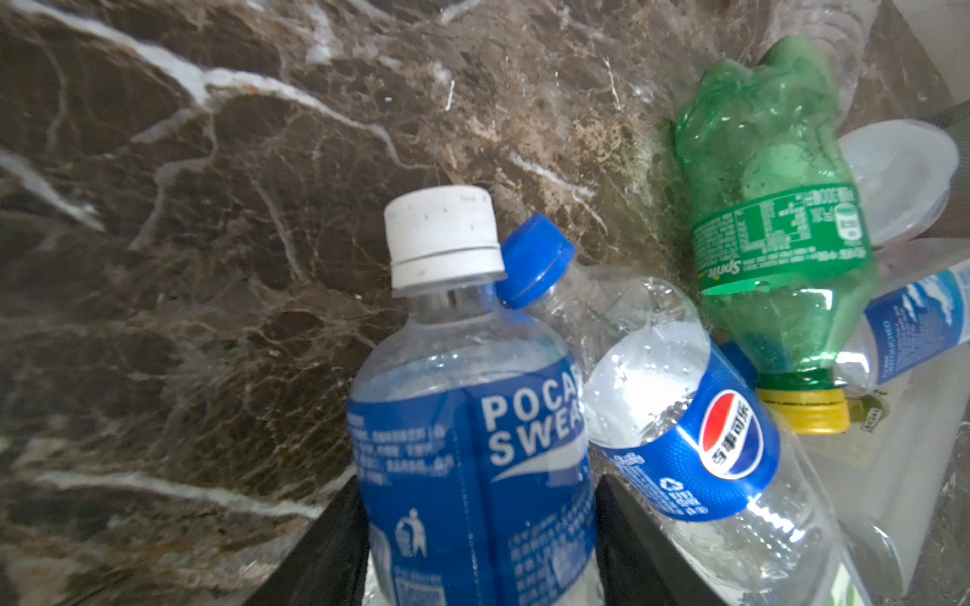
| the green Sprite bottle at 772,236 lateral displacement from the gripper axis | Right: 12.2 cm. |
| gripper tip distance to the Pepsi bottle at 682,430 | 6.6 cm. |
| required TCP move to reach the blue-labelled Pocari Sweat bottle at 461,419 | Left: 0.3 cm, up: 4.0 cm, back: 1.2 cm. |
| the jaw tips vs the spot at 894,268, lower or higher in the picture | Lower. |
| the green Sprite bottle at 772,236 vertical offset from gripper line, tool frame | Up: 4.8 cm. |
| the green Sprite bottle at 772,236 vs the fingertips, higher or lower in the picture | Higher. |
